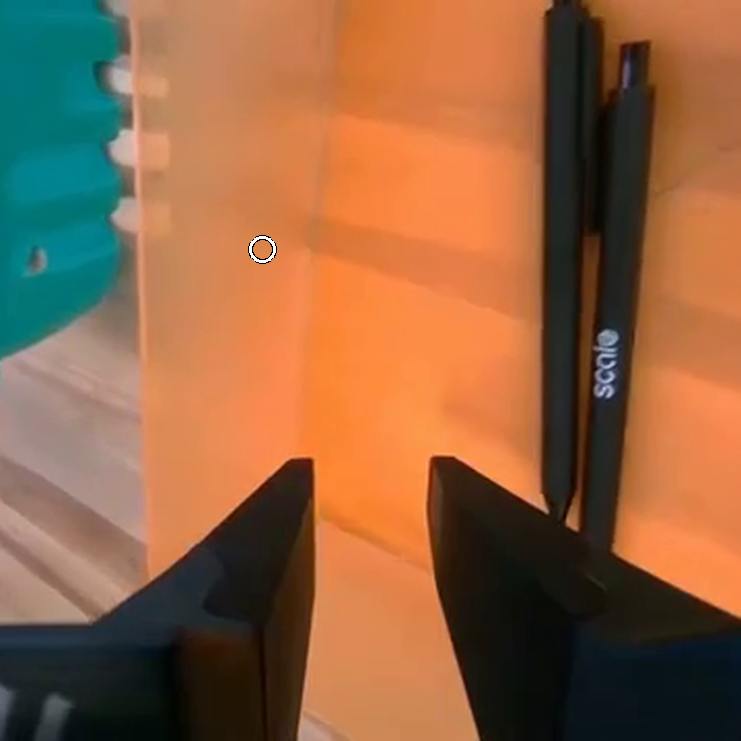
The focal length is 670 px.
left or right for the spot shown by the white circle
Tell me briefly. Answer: My answer: left.
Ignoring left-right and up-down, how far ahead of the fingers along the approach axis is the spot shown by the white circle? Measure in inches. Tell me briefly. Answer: 4 inches from the fingertips.
